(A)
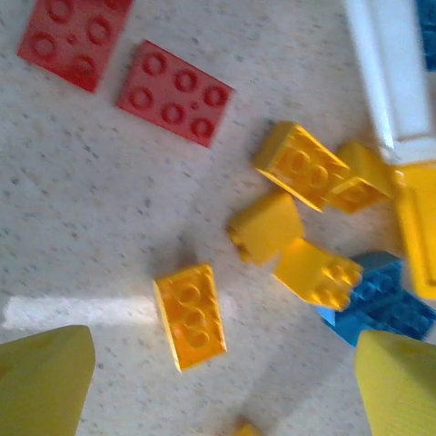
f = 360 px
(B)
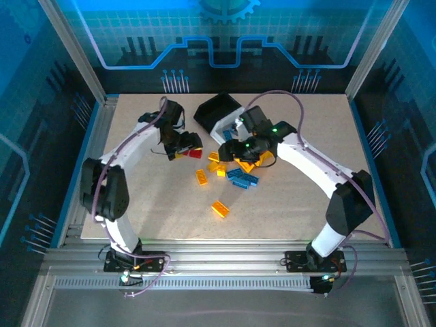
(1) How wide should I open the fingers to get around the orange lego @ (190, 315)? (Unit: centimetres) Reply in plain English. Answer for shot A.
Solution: A grasp on the orange lego @ (190, 315) requires a jaw opening of about 3.4 centimeters.
